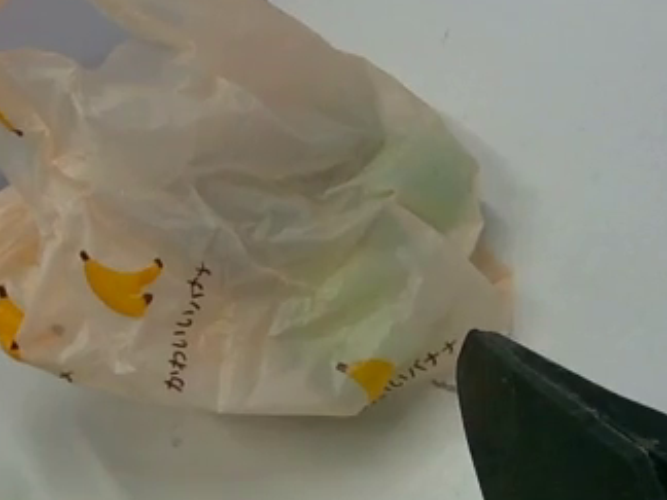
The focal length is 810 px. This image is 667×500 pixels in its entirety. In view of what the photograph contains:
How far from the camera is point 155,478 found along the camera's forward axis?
0.530m

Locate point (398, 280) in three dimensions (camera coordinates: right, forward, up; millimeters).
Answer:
(34, 454, -17)

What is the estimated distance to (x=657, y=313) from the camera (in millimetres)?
492

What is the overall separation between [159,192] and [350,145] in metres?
0.138

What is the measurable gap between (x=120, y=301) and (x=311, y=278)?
0.350ft

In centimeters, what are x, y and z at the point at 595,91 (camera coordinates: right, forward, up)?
(17.9, 58.7, 11.0)

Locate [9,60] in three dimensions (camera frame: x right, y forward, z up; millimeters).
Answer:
(-158, 377, 93)

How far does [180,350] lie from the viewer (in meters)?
0.427

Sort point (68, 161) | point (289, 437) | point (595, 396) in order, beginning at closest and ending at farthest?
point (595, 396) < point (68, 161) < point (289, 437)

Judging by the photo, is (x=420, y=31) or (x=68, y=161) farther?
(x=420, y=31)

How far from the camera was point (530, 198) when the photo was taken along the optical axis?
1.833ft

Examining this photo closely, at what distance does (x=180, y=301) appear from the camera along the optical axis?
423mm

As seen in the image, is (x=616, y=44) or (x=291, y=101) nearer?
(x=291, y=101)

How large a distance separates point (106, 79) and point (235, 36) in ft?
0.255

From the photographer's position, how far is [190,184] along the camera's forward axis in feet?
1.379

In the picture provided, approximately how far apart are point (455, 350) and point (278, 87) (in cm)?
18.2

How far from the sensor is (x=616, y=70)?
591mm

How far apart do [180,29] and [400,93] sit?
16.9 cm

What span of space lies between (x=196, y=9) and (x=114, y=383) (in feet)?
0.669

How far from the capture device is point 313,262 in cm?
45.3

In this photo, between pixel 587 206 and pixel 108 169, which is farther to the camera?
pixel 587 206

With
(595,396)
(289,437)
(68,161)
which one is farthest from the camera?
(289,437)

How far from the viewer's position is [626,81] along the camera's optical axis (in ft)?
1.914
